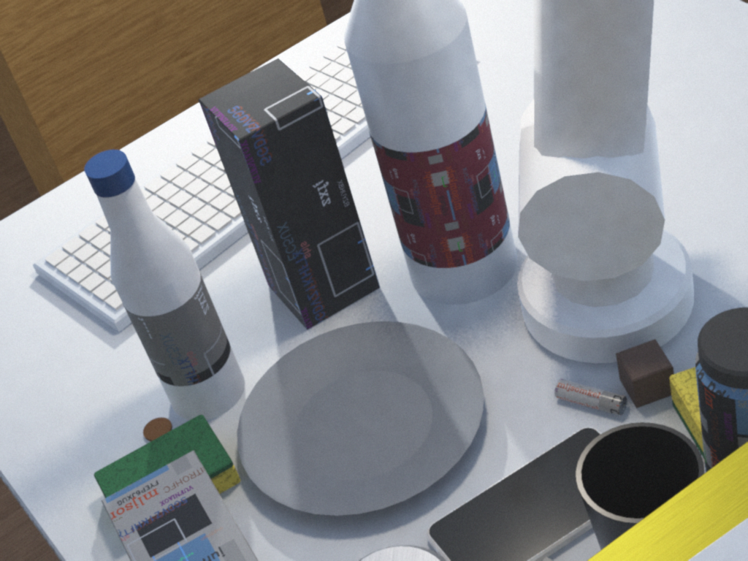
At what distance from the camera does the spot at <679, 445> appear? A rough figure will do. Reply in plain English.
The spot at <679, 445> sits about 82 centimetres away.
How far from the camera would you say the box at pixel <291, 191> is? A rough figure will do. Reply in plain English.
Somewhere near 103 centimetres.
Taking depth into account, what's the distance between the battery at pixel <590, 397> and the plate at pixel <360, 418>? A rough figure will do. Reply in plain English.
I get 17 centimetres.
Need depth of the plate at pixel <360, 418> from the camera. A rough figure will do. Reply in plain English.
The plate at pixel <360, 418> sits about 103 centimetres away.
what is distance between the bottle at pixel <165, 296> and the box at pixel <291, 191>
A rough figure will do. Reply in plain English.
Close to 13 centimetres.
